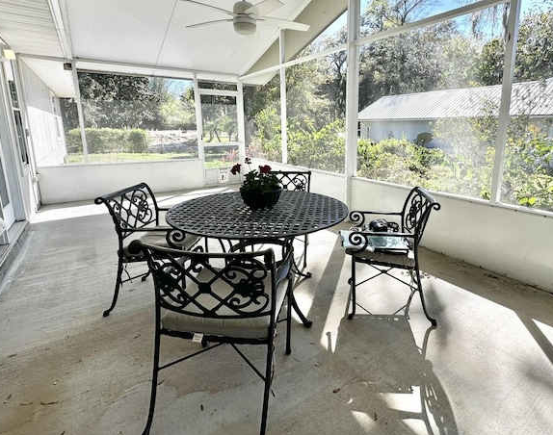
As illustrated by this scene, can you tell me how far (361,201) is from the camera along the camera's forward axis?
4.48 meters

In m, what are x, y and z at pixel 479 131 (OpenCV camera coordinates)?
(1.85, -0.79, 3.13)

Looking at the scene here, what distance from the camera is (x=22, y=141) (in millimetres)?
4781

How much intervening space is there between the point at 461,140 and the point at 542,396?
234 centimetres

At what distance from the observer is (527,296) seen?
2.62 m

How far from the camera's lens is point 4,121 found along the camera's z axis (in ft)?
12.8

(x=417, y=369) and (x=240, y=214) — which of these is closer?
(x=417, y=369)

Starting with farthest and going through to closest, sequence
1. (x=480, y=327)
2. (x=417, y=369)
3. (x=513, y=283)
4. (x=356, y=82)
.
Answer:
(x=356, y=82)
(x=513, y=283)
(x=480, y=327)
(x=417, y=369)

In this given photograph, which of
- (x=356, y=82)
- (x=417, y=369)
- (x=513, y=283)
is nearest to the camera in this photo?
(x=417, y=369)

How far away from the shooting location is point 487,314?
2.39 meters

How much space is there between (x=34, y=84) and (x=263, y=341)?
22.0 ft

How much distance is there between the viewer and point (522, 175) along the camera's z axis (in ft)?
9.41

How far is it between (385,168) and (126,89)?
5097 millimetres

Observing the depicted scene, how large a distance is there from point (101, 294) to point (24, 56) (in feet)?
16.2

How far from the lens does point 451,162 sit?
3416 millimetres

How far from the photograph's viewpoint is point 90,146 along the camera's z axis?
6140 mm

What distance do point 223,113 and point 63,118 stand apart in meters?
3.14

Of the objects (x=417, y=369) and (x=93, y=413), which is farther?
(x=417, y=369)

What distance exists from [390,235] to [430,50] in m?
2.41

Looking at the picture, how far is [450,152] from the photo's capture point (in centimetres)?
341

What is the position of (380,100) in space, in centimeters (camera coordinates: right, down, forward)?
(125, -142, 412)

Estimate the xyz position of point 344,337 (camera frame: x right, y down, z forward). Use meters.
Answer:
(0.42, 0.75, 2.12)
